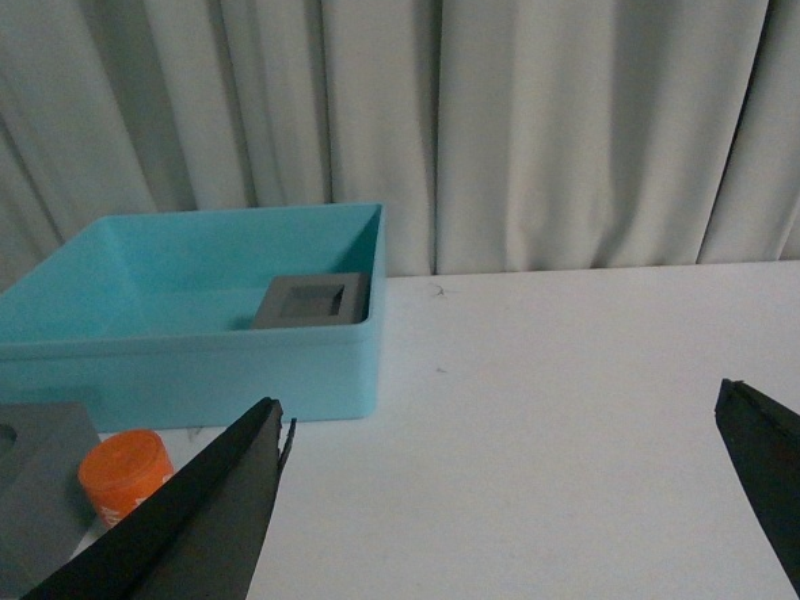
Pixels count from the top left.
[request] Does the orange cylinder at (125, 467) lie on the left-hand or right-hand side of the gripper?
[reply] left
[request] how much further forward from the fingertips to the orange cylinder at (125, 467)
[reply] approximately 14.1cm
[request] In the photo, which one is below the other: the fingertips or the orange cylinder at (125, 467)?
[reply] the orange cylinder at (125, 467)
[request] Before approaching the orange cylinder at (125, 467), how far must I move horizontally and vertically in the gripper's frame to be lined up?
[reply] left by 19.0cm / down by 18.3cm
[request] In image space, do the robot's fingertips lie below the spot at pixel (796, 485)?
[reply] no
